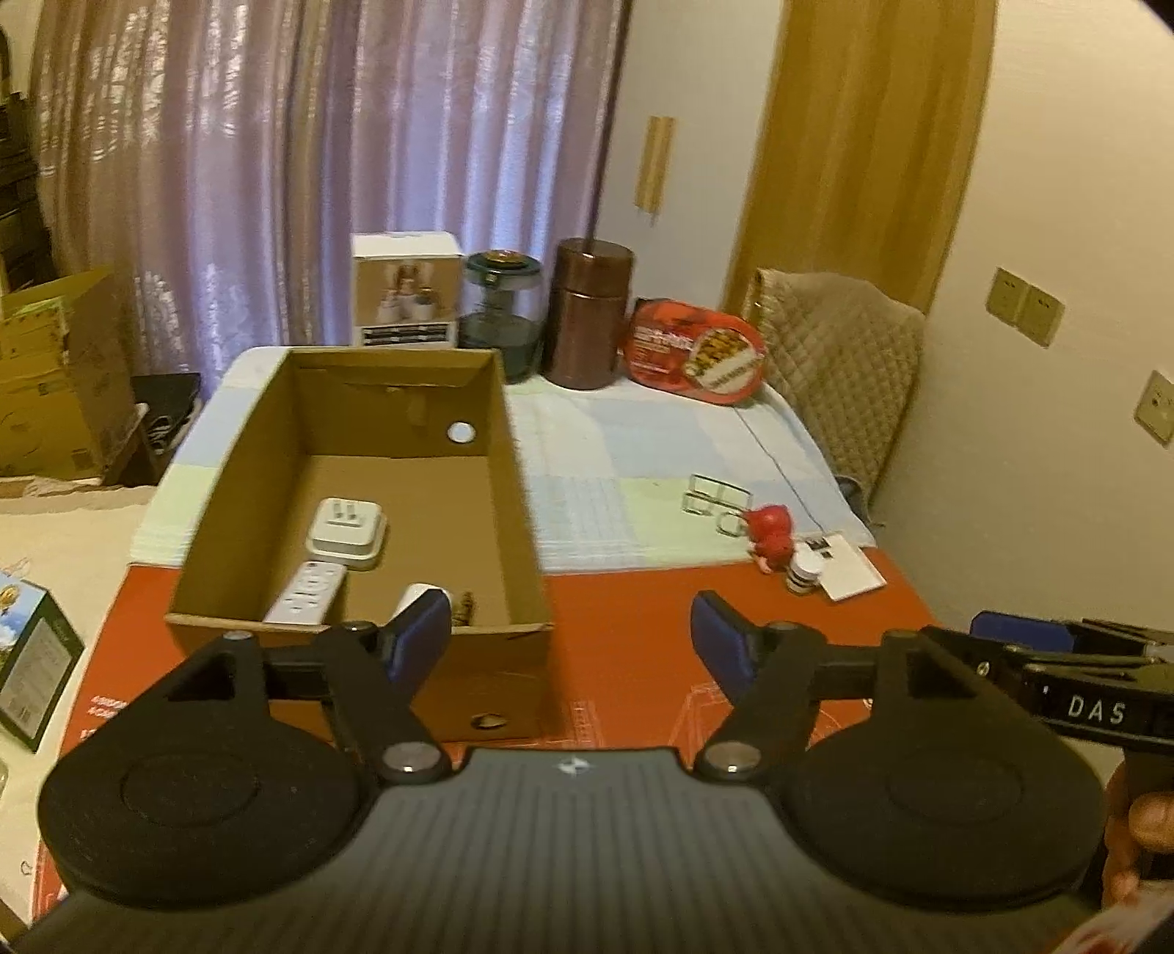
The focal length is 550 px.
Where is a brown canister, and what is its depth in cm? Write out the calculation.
Position in the image: (591, 320)
Opposite edges: (575, 389), (597, 240)
Size in the image = √((597 − 575)² + (389 − 240)²) = 151 px
Physical size ≈ 20.8 cm
Distance from the camera = focal length × physical size / size in the image = 550 × 20.8 / 151 = 75.8 cm
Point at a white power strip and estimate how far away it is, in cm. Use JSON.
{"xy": [307, 602], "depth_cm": 35.4}
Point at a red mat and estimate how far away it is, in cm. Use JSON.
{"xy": [632, 646], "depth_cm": 42.5}
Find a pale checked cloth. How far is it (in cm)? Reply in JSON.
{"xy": [632, 470], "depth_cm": 62.4}
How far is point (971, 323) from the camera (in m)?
0.85
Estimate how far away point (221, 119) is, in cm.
105.8
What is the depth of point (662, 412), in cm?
74.2
